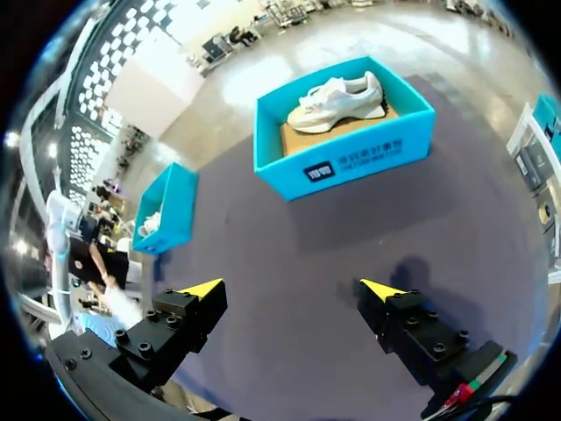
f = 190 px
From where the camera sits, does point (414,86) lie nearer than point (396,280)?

No

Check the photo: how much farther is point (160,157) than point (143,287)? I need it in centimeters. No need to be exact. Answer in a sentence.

Relative to point (143,287), point (160,157) is further back by 298 centimetres.

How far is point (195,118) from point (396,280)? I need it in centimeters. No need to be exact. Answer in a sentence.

As the crow flies, point (195,118) to point (396,280) is 454 centimetres.

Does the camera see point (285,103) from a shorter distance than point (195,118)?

Yes

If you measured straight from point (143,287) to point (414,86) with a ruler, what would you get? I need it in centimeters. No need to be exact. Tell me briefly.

Straight-line distance, point (143,287) to point (414,86): 154 centimetres.

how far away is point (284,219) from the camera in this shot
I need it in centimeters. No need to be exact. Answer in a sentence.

The depth of point (284,219) is 45 centimetres.

